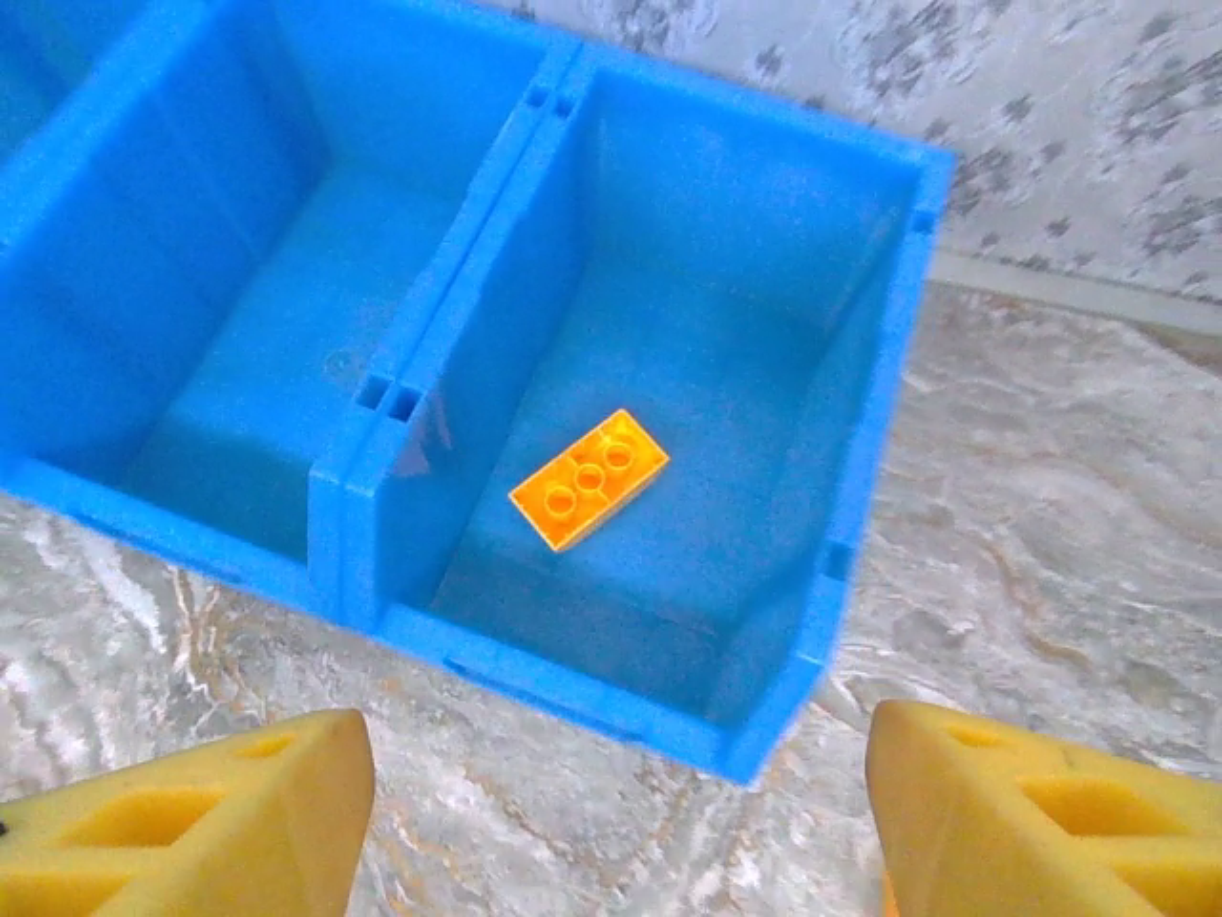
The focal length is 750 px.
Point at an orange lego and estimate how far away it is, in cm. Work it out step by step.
Location: (608, 467)
Opposite edges: (534, 525), (648, 435)
Span in pixels = sqrt((648 - 534)^2 + (525 - 435)^2) = 145 px
Actual span: about 6.4 cm
Distance = focal length * actual span / span in pixels = 750 * 6.4 / 145 = 33.1 cm
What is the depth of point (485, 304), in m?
0.259
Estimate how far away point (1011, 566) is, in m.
0.341
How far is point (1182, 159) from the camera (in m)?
0.347
